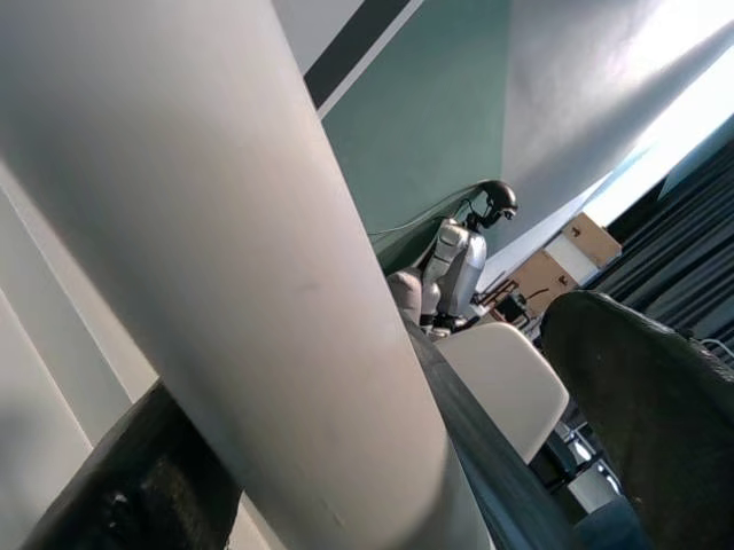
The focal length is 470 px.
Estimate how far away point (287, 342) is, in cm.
5.6
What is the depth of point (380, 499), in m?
0.063
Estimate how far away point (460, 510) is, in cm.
7.7
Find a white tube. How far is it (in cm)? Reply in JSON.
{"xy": [162, 132], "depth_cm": 4.8}
